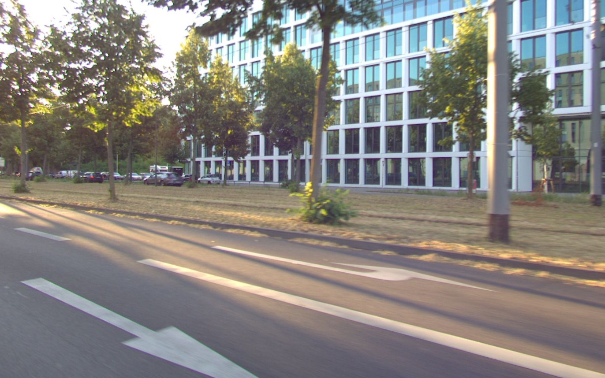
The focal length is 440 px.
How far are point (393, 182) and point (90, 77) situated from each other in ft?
121

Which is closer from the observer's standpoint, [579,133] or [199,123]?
[199,123]

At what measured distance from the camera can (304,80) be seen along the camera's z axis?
80.1 ft

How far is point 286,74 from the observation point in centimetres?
2480

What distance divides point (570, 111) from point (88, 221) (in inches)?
1490

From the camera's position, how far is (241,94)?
148 feet

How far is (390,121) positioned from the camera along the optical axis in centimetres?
4752

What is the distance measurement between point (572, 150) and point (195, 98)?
32062mm

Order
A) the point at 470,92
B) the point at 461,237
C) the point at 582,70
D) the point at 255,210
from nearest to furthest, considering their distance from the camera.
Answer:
the point at 461,237 < the point at 255,210 < the point at 470,92 < the point at 582,70

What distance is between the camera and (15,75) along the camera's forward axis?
2082 centimetres

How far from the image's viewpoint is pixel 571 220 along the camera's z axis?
12.0 metres

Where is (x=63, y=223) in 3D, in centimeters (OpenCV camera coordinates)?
(-644, 91, 1175)

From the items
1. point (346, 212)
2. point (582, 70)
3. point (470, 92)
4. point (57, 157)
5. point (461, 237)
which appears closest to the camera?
point (461, 237)

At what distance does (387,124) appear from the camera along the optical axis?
4742 cm

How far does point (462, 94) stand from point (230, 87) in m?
29.2

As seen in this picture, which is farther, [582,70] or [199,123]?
[582,70]

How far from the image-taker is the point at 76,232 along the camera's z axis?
10.1 m

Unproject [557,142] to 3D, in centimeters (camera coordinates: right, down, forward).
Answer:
(1507, -268, 2640)

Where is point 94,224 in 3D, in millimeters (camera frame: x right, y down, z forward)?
(-5519, 908, 11570)

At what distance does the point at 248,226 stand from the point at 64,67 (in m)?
10.4

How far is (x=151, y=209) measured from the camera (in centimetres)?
1412

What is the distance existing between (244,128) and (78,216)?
36132mm

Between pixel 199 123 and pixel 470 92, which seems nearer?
pixel 470 92
